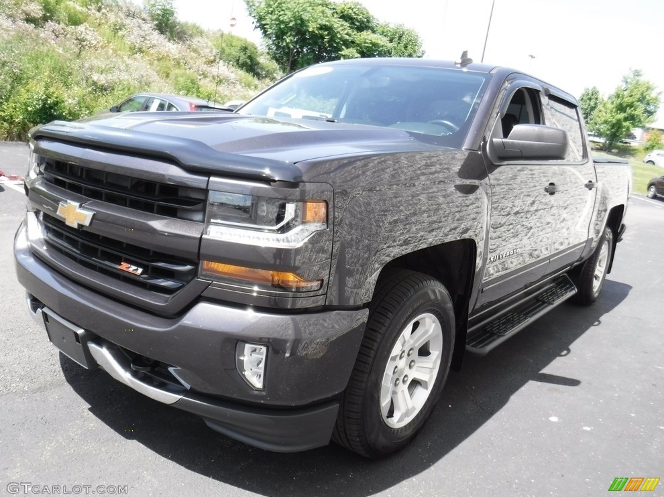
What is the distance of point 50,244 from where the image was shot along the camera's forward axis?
2563 millimetres

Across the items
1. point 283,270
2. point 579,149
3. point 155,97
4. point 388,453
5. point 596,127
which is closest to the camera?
point 283,270

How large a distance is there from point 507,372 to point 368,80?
2.21 m

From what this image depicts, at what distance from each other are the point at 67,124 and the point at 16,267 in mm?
734

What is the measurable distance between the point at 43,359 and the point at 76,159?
4.81ft

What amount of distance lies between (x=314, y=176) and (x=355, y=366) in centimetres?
80

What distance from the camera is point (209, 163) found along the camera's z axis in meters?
1.94

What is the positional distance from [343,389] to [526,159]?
1797mm

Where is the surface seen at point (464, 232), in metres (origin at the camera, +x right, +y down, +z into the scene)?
(0.65, -0.08, 2.74)

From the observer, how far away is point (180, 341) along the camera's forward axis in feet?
6.52

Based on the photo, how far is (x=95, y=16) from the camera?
23937 mm

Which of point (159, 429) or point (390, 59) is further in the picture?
point (390, 59)

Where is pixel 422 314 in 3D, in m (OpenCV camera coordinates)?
(0.41, 0.30, 2.55)

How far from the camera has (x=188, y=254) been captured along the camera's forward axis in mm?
1971

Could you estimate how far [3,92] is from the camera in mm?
12753

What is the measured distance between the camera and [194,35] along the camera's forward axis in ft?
107

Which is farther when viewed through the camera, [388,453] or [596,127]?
[596,127]

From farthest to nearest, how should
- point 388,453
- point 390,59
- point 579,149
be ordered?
point 579,149, point 390,59, point 388,453

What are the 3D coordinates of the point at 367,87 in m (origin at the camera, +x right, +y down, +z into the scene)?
(0.23, -1.03, 3.57)

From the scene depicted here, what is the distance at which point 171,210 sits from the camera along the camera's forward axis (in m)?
2.04

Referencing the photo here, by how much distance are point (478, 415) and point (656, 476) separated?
36.0 inches

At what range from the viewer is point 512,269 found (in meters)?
3.45

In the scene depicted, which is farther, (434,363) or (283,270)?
(434,363)
